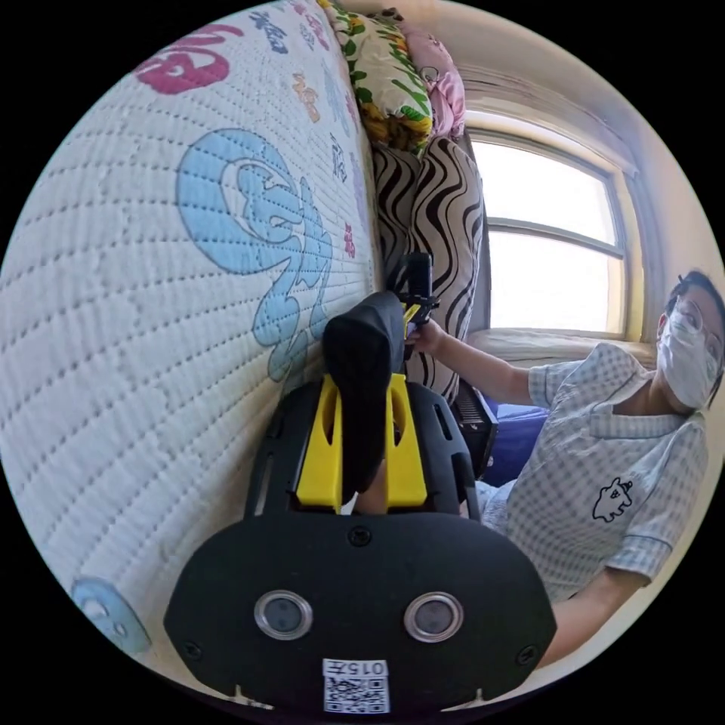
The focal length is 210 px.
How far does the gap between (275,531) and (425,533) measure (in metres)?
0.04

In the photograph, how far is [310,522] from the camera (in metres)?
0.05

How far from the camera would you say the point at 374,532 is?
0.153ft

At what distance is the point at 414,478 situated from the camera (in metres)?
0.07

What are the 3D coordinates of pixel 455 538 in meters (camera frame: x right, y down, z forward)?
(0.024, 0.045, 0.043)

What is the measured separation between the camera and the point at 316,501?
61mm

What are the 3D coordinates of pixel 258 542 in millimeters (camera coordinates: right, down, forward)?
(-29, 47, 42)

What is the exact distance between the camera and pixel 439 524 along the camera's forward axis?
0.05 meters

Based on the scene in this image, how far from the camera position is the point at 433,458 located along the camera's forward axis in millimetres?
73

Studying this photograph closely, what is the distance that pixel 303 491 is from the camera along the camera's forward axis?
6.3cm

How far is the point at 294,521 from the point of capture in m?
0.05

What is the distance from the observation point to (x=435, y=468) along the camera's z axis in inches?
2.72

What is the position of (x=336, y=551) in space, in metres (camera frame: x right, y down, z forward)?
(-0.007, 0.046, 0.042)

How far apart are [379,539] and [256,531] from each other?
0.03m
